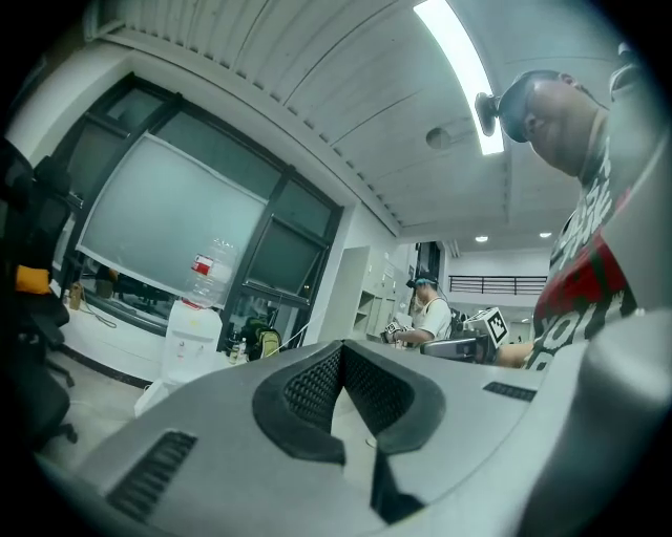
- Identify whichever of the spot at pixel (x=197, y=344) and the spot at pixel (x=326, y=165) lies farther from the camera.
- the spot at pixel (x=326, y=165)
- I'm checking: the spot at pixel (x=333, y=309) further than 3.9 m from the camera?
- no
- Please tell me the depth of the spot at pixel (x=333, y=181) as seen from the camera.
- ~1.79 m
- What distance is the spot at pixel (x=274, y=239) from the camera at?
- ~1.69 m
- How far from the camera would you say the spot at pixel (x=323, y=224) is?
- ~2.15 m
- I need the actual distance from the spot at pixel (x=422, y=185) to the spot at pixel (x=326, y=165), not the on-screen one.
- ~1.20 m
